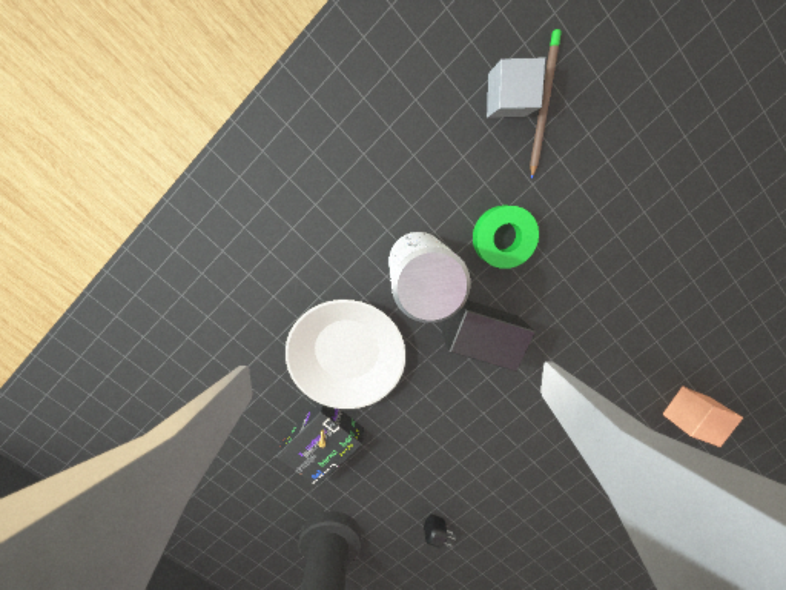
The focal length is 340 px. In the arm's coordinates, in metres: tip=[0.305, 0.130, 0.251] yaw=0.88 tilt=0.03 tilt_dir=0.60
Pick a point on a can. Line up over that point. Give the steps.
Can: at (427, 278)
Spot straight below the gripper: (386, 249)
Offset right in the image ≈ 0.032 m
Offset up in the image ≈ -0.006 m
Image right, in the arm's axes = (cos(yaw), sin(yaw)) = (cos(0.88), sin(0.88)) = (0.637, 0.771)
Image up, in the arm's axes = (-sin(yaw), cos(yaw)) = (-0.771, 0.637)
Move = offset right * image right + offset up * image up = 0.032 * (0.637, 0.771) + (-0.006) * (-0.771, 0.637) = (0.025, 0.021) m
Goal = tip + move = (0.305, 0.130) + (0.025, 0.021) = (0.330, 0.151) m
Length of the move = sqrt(0.025^2 + 0.021^2) = 0.033 m
Lined up before moving (within 0.02 m)? 0.033 >= 0.02, so no
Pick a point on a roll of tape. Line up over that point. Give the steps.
Roll of tape: at (519, 245)
Spot straight below the gripper: (386, 249)
Offset right in the image ≈ 0.148 m
Offset up in the image ≈ 0.005 m
Image right, in the arm's axes = (cos(yaw), sin(yaw)) = (cos(0.88), sin(0.88)) = (0.637, 0.771)
Image up, in the arm's axes = (-sin(yaw), cos(yaw)) = (-0.771, 0.637)
Move = offset right * image right + offset up * image up = 0.148 * (0.637, 0.771) + 0.005 * (-0.771, 0.637) = (0.090, 0.117) m
Goal = tip + move = (0.305, 0.130) + (0.090, 0.117) = (0.395, 0.247) m
Length of the move = sqrt(0.090^2 + 0.117^2) = 0.148 m
Lined up before moving (within 0.02 m)? 0.148 >= 0.02, so no
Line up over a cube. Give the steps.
Cube: at (515, 88)
Spot straight below the gripper: (386, 249)
Offset right in the image ≈ 0.121 m
Offset up in the image ≈ 0.153 m
Image right, in the arm's axes = (cos(yaw), sin(yaw)) = (cos(0.88), sin(0.88)) = (0.637, 0.771)
Image up, in the arm's axes = (-sin(yaw), cos(yaw)) = (-0.771, 0.637)
Move = offset right * image right + offset up * image up = 0.121 * (0.637, 0.771) + 0.153 * (-0.771, 0.637) = (-0.041, 0.191) m
Goal = tip + move = (0.305, 0.130) + (-0.041, 0.191) = (0.264, 0.321) m
Length of the move = sqrt((-0.041)^2 + 0.191^2) = 0.195 m
Lined up before moving (within 0.02 m)? 0.195 >= 0.02, so no
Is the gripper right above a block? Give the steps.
Block: at (488, 335)
Spot straight below the gripper: (386, 249)
Offset right in the image ≈ 0.110 m
Offset up in the image ≈ -0.087 m
Image right, in the arm's axes = (cos(yaw), sin(yaw)) = (cos(0.88), sin(0.88)) = (0.637, 0.771)
Image up, in the arm's axes = (-sin(yaw), cos(yaw)) = (-0.771, 0.637)
Move = offset right * image right + offset up * image up = 0.110 * (0.637, 0.771) + (-0.087) * (-0.771, 0.637) = (0.137, 0.029) m
Goal = tip + move = (0.305, 0.130) + (0.137, 0.029) = (0.442, 0.159) m
Length of the move = sqrt(0.137^2 + 0.029^2) = 0.140 m
Lined up (within 0.02 m)? 0.140 >= 0.02, so no
